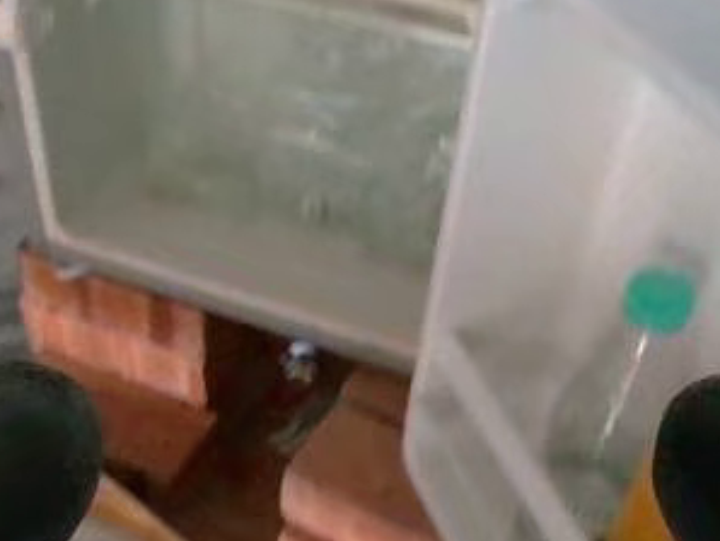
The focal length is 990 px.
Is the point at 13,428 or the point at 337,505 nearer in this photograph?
the point at 13,428

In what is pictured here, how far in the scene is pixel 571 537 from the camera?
41.3 cm

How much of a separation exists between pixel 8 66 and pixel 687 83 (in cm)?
52.5

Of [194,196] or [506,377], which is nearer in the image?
[506,377]

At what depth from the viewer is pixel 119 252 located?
81.2cm

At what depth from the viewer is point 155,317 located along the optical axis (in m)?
0.856

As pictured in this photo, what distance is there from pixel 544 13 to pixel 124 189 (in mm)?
517

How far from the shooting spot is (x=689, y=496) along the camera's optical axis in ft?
0.321

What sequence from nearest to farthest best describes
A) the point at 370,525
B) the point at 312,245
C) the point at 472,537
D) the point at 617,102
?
the point at 617,102
the point at 472,537
the point at 370,525
the point at 312,245

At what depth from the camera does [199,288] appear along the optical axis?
79.5 cm

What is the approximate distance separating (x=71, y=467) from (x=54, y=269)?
80.9 cm

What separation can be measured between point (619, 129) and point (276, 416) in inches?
22.74

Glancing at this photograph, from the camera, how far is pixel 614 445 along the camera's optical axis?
50.3cm

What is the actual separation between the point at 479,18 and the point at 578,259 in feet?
0.511

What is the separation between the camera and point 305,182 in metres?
0.823

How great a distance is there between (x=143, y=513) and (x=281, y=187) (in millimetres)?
301

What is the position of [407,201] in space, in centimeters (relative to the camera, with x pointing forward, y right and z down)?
(78.7, 3.6, -5.3)

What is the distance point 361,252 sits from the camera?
82.3cm

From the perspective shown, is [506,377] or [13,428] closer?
[13,428]

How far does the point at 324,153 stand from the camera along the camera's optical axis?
31.35 inches

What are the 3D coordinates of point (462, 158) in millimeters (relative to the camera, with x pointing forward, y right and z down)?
(458, 46, -50)

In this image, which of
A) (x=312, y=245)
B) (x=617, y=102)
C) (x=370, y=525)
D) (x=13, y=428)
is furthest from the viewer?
(x=312, y=245)

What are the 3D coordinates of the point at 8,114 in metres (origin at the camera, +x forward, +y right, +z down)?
(0.748, -0.270, -0.119)
